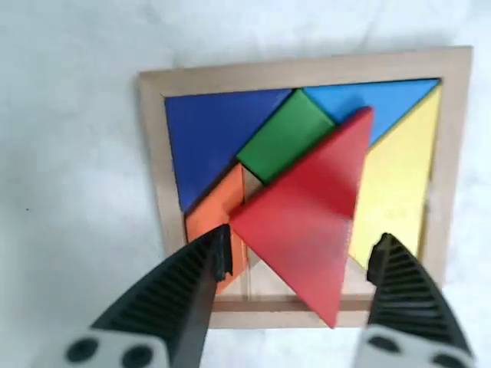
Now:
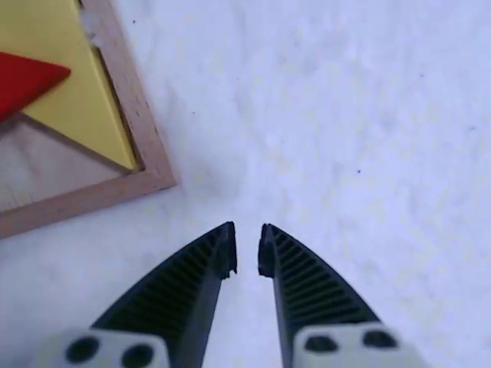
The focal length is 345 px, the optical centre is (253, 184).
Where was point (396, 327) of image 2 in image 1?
out of view
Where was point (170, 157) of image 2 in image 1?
hidden
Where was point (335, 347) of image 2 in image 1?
on the gripper
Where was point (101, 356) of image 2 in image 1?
on the gripper
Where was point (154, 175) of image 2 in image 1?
hidden
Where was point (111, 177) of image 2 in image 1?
[365, 285]
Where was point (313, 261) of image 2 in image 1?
on the gripper
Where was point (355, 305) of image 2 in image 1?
on the gripper
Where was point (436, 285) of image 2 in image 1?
out of view
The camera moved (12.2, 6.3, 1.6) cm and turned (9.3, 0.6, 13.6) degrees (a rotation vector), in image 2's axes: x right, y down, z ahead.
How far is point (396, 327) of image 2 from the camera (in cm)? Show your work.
In image 1: out of view, so can't triangulate
Depth ≈ 16.5 cm
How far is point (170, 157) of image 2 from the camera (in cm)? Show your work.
In image 1: hidden, so can't triangulate
Depth ≈ 14.1 cm
